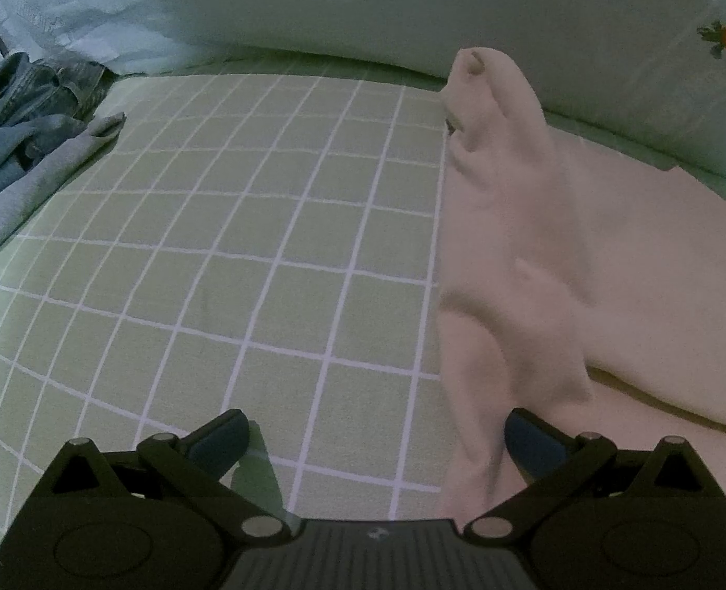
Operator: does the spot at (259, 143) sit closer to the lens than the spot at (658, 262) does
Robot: no
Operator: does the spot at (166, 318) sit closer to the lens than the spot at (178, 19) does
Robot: yes
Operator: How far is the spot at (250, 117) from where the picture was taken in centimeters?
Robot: Somewhere near 27.7 centimeters.
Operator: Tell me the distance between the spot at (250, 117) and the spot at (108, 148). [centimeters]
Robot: approx 13.5 centimeters
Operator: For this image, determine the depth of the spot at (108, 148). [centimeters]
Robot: 27.3 centimeters or so.
